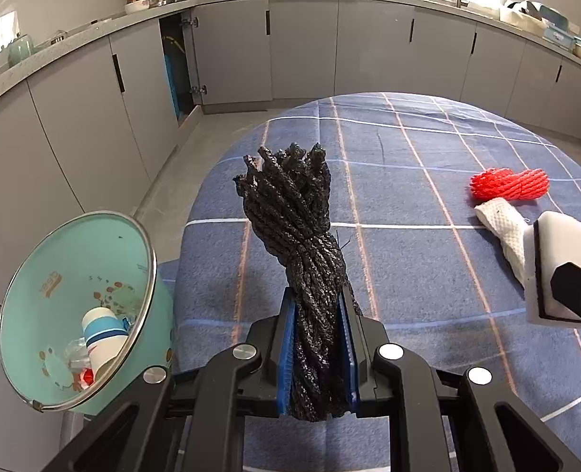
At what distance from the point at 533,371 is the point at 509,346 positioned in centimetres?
2.9

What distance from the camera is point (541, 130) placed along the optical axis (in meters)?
1.578

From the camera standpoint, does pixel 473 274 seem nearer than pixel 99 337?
Yes

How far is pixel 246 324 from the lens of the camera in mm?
176

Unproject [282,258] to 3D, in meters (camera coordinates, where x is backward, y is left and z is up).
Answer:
(-0.127, 0.004, -0.010)

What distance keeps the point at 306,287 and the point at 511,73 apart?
7.207 ft

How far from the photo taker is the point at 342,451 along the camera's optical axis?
12.1 centimetres

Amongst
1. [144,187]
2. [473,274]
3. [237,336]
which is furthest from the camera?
[144,187]

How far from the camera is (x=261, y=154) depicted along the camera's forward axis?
4.72 inches

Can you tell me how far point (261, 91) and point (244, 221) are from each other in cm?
164.6

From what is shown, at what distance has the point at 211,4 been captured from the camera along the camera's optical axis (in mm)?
1203

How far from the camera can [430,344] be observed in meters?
0.165

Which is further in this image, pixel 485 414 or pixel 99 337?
pixel 99 337

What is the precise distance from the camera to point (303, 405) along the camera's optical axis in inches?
3.72

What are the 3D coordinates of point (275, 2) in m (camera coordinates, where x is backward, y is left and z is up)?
(-1.210, 0.108, 1.250)

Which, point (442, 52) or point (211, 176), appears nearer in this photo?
point (211, 176)

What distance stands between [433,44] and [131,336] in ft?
6.185

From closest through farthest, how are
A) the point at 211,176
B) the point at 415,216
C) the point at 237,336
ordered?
1. the point at 237,336
2. the point at 415,216
3. the point at 211,176

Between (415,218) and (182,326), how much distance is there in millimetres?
209

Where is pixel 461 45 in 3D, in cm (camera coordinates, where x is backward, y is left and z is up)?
(-126.6, -100.7, 114.9)

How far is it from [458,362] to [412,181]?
191 millimetres

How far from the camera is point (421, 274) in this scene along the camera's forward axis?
0.675 ft

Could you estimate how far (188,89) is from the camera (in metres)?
1.608
